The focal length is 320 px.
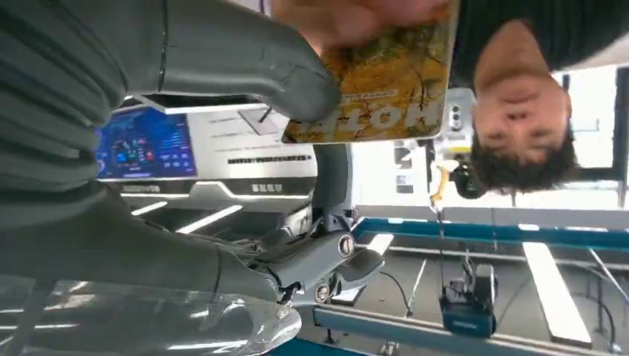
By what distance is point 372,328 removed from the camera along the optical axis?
2136 millimetres

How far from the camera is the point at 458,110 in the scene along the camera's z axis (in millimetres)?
1628

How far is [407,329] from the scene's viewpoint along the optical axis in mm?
2016

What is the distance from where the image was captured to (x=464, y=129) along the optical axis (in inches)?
63.48

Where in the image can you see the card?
(383, 81)

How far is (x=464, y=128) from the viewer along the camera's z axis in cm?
161.2

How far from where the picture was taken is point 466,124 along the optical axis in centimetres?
160.9

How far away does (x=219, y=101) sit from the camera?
1057mm
